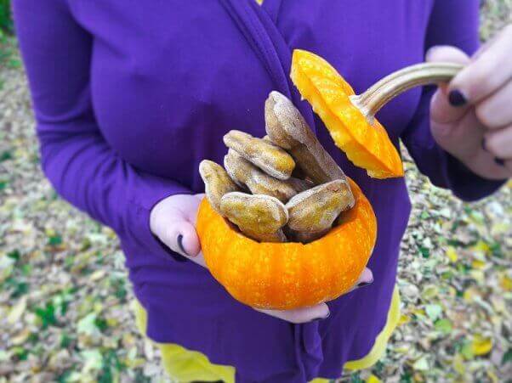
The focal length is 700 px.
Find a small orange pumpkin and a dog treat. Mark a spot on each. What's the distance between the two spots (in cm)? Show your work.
Small orange pumpkin: pixel (288, 259), depth ≈ 41.1 cm
Dog treat: pixel (298, 140), depth ≈ 40.9 cm
Offset in the image plane ≈ 7.0 cm
Depth offset = 41.1 − 40.9 = 0.2 cm
Distance = √(offset in the image plane² + depth offset²) = √(7.0² + 0.2²) = 7.0 cm
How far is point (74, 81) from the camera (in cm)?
59.6
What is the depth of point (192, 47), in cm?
48.6
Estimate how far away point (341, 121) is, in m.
0.386
